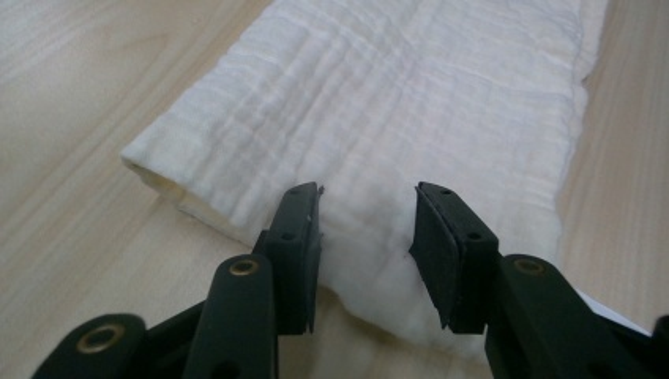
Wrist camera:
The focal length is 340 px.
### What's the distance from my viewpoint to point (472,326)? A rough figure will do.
~7 centimeters

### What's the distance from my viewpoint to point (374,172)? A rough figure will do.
~11 centimeters

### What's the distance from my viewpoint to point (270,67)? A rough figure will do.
~13 centimeters

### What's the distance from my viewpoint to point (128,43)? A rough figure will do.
~14 centimeters

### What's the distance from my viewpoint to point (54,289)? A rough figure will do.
~10 centimeters

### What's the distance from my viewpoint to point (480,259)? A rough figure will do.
~7 centimeters

